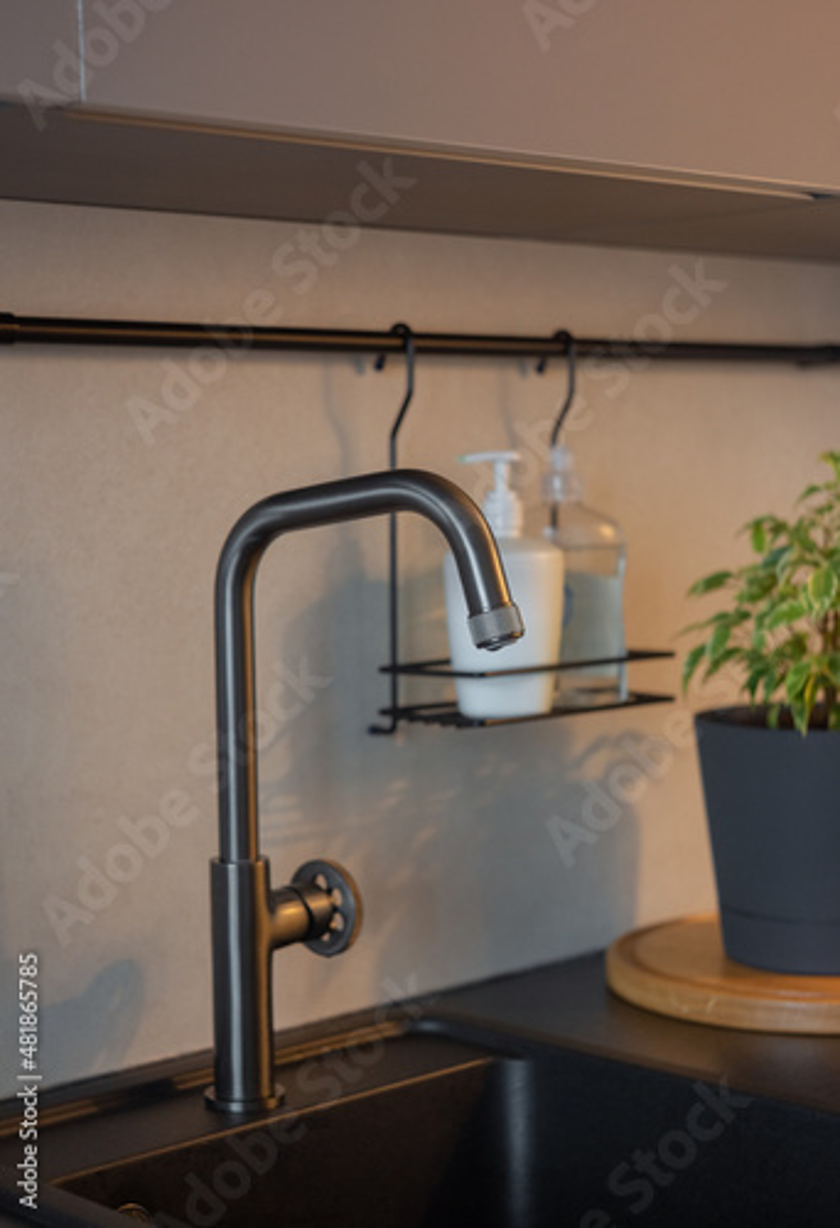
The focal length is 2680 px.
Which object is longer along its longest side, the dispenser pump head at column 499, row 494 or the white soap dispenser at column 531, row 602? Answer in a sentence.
In actual size, the bigger of the white soap dispenser at column 531, row 602 and the dispenser pump head at column 499, row 494 is the white soap dispenser.
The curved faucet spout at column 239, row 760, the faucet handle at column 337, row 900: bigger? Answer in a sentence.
Looking at the curved faucet spout at column 239, row 760 and the faucet handle at column 337, row 900, the one that is larger in reality is the curved faucet spout.
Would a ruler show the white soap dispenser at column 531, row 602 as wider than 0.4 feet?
no
